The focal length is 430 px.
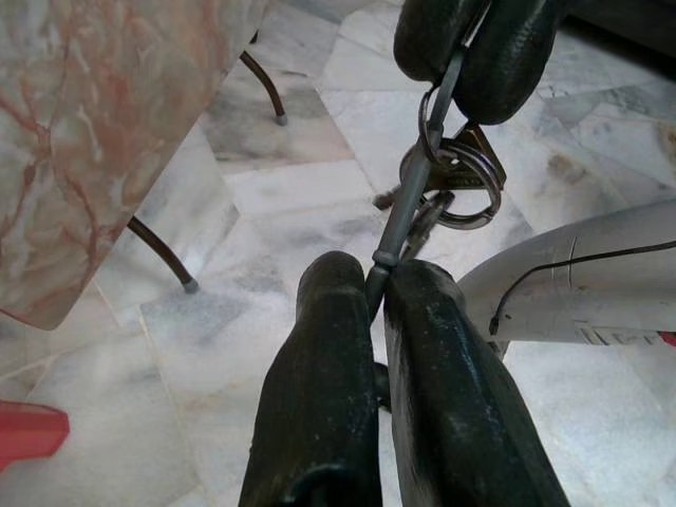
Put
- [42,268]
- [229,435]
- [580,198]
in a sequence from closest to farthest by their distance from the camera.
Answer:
[42,268], [229,435], [580,198]

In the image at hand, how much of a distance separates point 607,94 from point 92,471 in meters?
1.597

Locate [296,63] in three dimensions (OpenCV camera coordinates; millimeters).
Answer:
(-119, -506, 1130)

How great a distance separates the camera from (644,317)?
0.294 meters

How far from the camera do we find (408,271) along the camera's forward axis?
8.8 cm

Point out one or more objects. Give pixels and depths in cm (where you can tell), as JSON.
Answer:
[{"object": "key ring", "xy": [465, 182]}, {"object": "thin grey rod", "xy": [414, 191], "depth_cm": 10.4}]

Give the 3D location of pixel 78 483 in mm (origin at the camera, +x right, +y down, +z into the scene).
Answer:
(-421, 367, 685)

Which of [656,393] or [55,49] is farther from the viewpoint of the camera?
[656,393]

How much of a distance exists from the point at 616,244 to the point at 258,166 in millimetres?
802

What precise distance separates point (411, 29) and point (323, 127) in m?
0.982

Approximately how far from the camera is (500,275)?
39.6cm

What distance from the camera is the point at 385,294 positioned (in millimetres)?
97

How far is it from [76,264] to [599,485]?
3.121 feet

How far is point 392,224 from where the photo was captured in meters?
0.103

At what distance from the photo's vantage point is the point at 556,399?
85.0cm

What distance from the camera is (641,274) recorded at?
28.5 cm

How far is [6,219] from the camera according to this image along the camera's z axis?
415 mm

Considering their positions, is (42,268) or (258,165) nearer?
(42,268)
